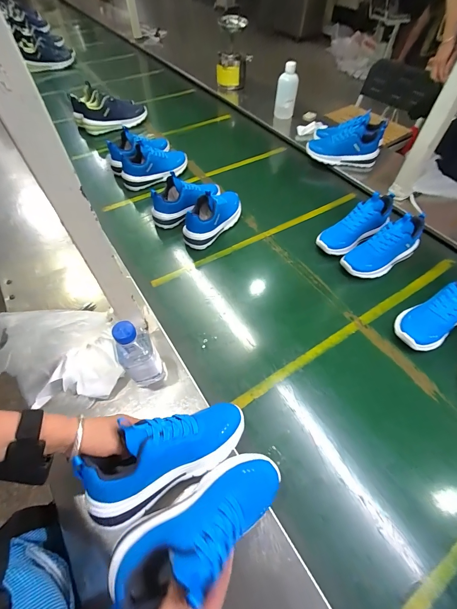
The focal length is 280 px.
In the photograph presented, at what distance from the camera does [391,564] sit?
1.322 feet

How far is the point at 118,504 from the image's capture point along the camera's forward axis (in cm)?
34.6

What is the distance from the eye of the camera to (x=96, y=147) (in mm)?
1161

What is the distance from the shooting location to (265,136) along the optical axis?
1.087 m

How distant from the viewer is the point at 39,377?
511 mm

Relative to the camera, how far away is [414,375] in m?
0.560

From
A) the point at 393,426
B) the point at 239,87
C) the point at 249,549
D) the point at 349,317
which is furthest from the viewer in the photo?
the point at 239,87

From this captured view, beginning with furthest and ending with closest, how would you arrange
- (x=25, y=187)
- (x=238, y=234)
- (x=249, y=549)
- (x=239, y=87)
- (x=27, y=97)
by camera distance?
(x=239, y=87)
(x=25, y=187)
(x=238, y=234)
(x=249, y=549)
(x=27, y=97)

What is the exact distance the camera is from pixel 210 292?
0.674 m

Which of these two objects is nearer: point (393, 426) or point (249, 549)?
point (249, 549)

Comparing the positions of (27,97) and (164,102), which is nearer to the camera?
(27,97)

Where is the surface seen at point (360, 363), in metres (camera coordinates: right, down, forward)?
(0.272, 0.121, 0.575)

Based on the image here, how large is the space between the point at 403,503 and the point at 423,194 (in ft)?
2.652

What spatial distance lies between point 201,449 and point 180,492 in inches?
2.54

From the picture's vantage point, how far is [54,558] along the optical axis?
365 mm

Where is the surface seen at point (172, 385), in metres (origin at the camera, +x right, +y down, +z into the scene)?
(-0.105, 0.151, 0.525)

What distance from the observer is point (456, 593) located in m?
0.385

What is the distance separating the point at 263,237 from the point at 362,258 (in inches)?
10.36

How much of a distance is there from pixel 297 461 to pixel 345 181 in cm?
84.7

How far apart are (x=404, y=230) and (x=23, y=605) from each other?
879mm

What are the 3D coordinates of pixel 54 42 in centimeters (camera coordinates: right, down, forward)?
(-91.5, -137.6, 147.0)

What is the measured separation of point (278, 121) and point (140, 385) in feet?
3.673

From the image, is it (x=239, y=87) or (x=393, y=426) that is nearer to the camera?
(x=393, y=426)
